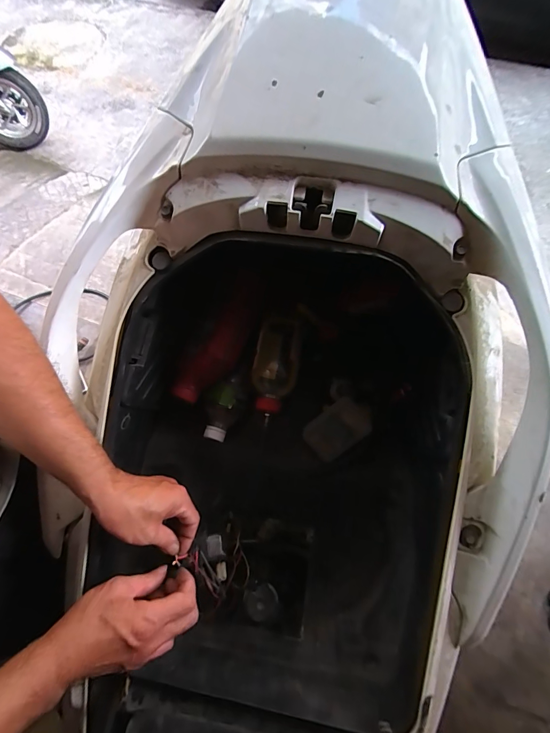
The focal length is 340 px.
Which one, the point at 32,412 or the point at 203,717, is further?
the point at 203,717

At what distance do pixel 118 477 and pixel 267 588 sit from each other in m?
0.413

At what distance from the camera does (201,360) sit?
0.526 m

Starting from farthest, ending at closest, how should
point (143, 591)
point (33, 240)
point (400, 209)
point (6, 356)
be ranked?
point (33, 240) > point (143, 591) > point (400, 209) > point (6, 356)

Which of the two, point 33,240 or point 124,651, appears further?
point 33,240

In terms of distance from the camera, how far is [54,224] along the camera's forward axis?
183.3 centimetres

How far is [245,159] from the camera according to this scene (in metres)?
0.327

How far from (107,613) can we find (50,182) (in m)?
2.567

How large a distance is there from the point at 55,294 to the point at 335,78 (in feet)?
1.135

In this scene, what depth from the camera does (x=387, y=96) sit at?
31.1cm

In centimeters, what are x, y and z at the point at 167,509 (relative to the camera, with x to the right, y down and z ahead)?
(-12.1, 16.0, 38.4)

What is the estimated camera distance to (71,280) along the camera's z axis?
1.217 feet

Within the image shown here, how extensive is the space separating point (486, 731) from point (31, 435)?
4.804ft

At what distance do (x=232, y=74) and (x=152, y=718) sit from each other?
0.730 meters

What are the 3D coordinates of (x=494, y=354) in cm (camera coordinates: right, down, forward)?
(25.9, -1.4, 40.3)

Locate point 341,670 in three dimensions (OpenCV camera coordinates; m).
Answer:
(0.095, 0.436, 0.492)

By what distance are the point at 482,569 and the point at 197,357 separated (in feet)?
1.492

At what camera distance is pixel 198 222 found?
14.52 inches

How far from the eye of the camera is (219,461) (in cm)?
56.2

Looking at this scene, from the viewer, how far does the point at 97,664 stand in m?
0.320

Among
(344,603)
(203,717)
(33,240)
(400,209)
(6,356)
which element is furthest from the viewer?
(33,240)

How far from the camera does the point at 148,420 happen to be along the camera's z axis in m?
0.529

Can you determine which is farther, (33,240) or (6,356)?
(33,240)
